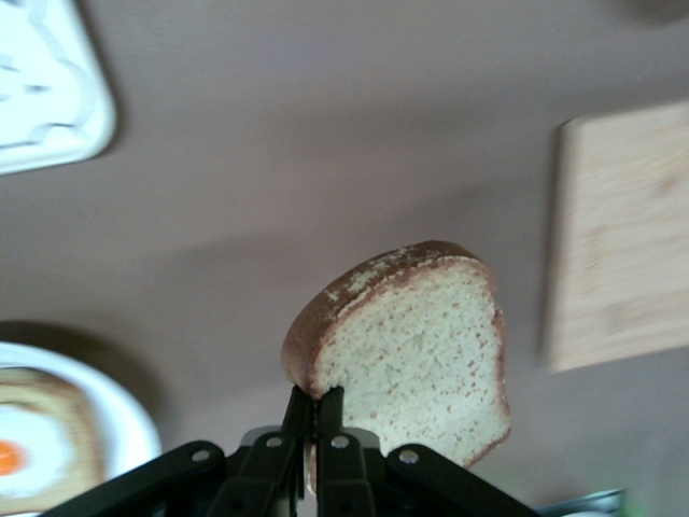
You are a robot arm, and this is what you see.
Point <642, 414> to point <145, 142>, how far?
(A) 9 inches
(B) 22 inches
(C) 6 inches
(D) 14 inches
B
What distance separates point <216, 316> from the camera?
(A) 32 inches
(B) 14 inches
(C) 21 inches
B
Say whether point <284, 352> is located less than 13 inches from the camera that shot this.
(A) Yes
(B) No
A
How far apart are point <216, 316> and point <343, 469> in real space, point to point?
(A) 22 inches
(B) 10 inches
B
